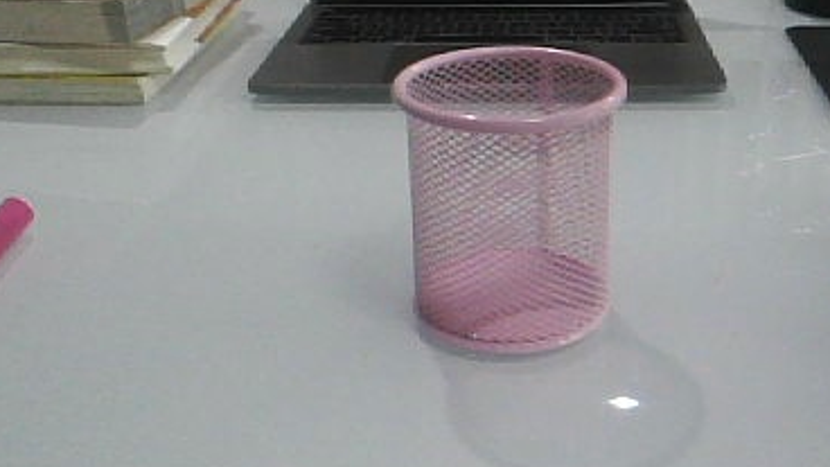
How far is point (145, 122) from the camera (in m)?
0.69
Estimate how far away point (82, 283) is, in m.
0.49
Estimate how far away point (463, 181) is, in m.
0.40
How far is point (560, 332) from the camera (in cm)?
43.2
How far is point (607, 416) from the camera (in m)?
0.40
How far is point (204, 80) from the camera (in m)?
0.76
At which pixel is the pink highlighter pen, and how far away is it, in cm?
(5, 224), 51.2 cm
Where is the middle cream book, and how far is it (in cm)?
(159, 53), 69.7 cm
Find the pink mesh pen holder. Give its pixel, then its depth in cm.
(513, 145), 39.4 cm
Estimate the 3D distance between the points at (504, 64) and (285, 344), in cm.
14.6
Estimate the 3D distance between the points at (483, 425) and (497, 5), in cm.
54.3
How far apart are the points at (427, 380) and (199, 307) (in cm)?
11.5
